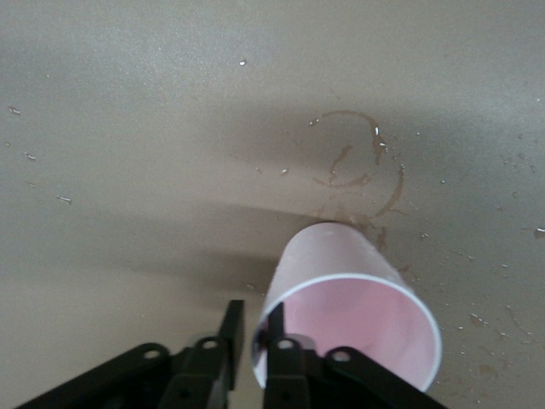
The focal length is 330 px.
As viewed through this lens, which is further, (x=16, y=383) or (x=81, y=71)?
(x=16, y=383)

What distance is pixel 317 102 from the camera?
7.25 inches

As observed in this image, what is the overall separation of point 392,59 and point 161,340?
23.5 cm

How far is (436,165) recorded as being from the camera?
19.4 centimetres

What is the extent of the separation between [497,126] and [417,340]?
129mm

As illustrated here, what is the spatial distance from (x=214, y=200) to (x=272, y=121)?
0.06 m

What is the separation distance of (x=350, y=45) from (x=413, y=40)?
3.3 centimetres

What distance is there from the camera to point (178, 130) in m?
0.19

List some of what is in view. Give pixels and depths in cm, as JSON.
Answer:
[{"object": "pink cup", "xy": [349, 315], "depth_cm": 20.1}]

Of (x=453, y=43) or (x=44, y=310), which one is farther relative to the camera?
(x=44, y=310)

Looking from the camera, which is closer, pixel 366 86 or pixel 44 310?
pixel 366 86

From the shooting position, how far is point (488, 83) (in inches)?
7.08

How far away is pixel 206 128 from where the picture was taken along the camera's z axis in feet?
0.62

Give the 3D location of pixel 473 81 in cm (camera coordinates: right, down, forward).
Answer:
(10.9, -7.0, 18.0)

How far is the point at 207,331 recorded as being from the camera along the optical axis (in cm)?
23.3

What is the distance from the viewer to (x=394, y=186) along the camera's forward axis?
0.651 ft

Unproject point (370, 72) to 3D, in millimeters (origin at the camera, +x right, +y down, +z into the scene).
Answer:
(52, -74, 179)

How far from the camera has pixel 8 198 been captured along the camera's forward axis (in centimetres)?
20.3
